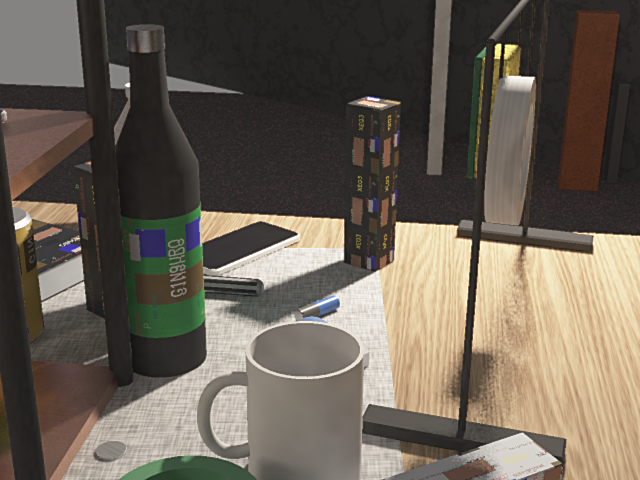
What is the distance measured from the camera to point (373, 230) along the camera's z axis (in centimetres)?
103.3

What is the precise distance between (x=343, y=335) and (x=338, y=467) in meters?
0.10

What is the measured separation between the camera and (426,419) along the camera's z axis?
0.76 meters

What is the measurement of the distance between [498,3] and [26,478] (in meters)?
3.81

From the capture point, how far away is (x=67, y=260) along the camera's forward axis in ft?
3.27

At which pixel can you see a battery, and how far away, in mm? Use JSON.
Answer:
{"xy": [318, 308], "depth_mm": 940}

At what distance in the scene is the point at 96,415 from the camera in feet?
2.52

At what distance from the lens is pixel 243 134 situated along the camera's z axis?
4.55 meters

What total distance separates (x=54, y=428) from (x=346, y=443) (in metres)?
0.24

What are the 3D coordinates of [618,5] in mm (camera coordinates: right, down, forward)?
(1196, -939, 3773)

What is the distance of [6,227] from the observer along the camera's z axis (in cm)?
56.6

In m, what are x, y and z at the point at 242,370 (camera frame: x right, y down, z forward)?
(-0.070, 0.118, 0.849)

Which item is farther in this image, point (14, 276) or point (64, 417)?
point (64, 417)

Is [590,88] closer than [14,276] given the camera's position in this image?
No

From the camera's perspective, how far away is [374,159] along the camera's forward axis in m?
1.00

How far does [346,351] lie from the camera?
701mm

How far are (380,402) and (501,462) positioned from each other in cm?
16.3

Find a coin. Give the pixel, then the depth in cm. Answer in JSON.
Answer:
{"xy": [110, 450], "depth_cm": 73.1}

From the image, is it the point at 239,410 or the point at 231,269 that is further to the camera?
the point at 231,269
